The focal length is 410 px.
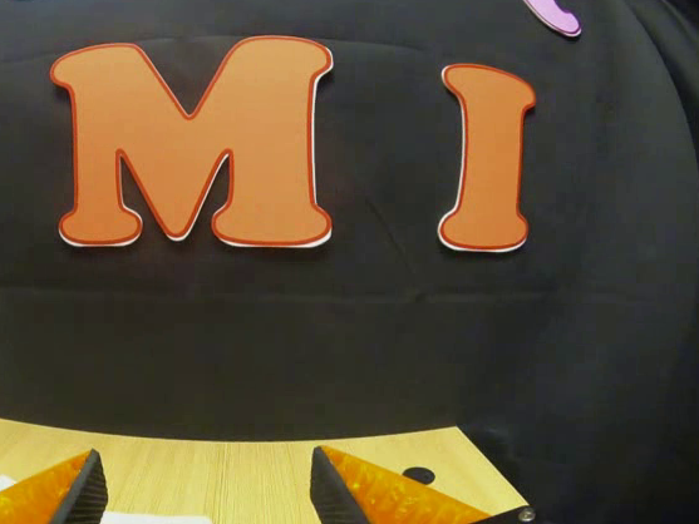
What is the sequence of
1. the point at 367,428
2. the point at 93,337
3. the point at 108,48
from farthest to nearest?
the point at 367,428 → the point at 93,337 → the point at 108,48

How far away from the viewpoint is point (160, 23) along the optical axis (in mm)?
388

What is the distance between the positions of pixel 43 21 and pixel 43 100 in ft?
0.481

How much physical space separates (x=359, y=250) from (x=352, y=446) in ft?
1.181

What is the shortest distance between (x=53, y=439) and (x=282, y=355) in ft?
1.418

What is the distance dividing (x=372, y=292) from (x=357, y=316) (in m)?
0.043

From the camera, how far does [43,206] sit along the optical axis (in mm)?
405

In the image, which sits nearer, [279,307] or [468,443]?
[279,307]

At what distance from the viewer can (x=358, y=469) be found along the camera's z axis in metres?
0.128

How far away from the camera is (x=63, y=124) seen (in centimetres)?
38.6

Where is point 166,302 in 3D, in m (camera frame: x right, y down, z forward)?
(-0.238, 0.061, 0.483)

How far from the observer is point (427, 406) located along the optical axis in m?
0.638

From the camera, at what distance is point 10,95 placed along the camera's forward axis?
35.2 centimetres

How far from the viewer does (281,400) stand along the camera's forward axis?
1.861 feet

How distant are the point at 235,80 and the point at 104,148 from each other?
0.189 m

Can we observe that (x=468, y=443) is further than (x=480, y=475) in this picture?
Yes

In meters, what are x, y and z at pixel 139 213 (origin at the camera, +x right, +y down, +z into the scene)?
(-0.252, -0.071, 0.441)

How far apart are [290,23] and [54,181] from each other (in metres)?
0.391

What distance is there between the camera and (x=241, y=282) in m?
0.502

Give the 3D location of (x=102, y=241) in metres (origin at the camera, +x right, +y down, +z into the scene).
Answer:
(-0.307, -0.034, 0.436)

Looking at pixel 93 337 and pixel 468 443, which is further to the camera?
pixel 468 443

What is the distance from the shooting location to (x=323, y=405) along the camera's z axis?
1.924ft

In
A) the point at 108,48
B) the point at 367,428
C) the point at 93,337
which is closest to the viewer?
the point at 108,48
